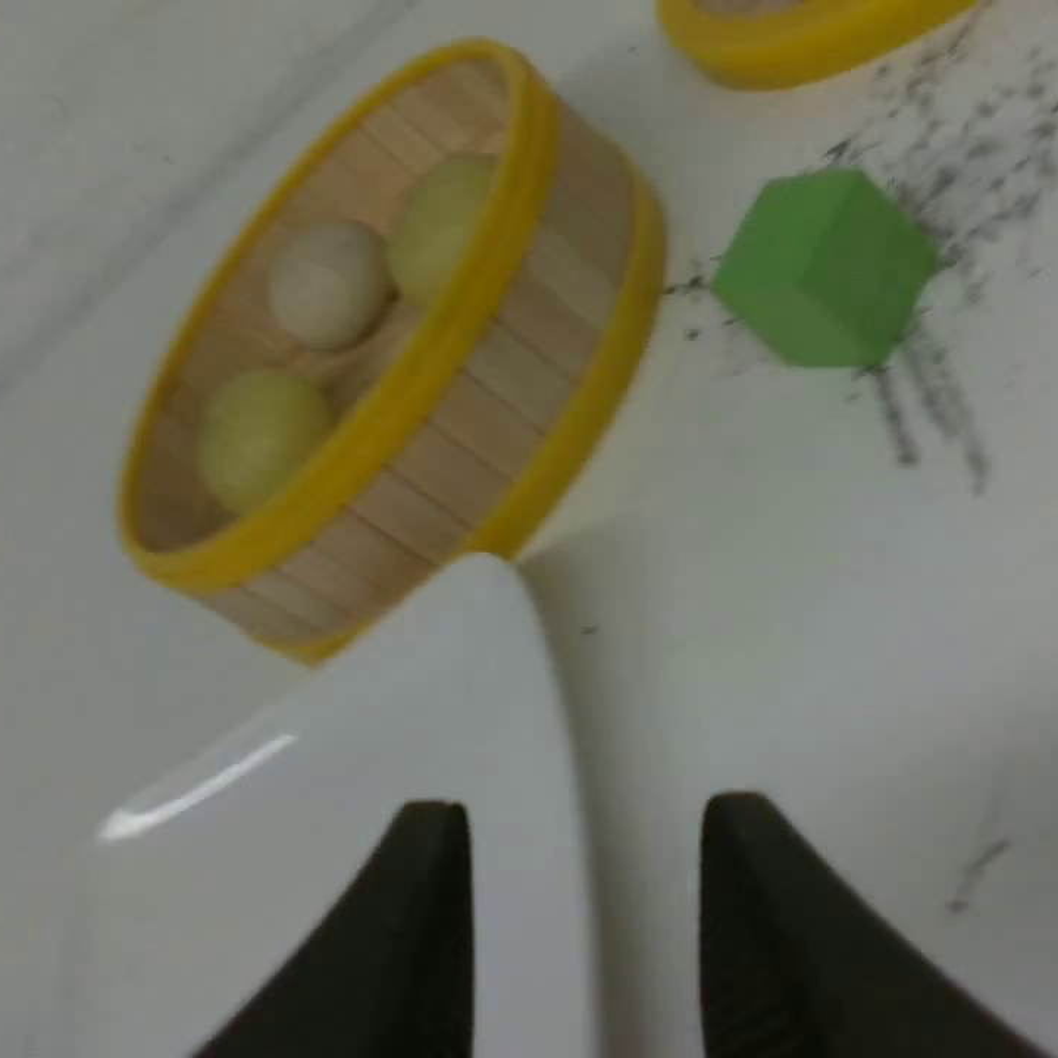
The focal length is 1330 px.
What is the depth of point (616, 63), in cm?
54.7
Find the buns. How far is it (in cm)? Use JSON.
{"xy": [326, 284], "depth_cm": 49.4}
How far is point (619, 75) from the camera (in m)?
0.539
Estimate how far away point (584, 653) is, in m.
0.356
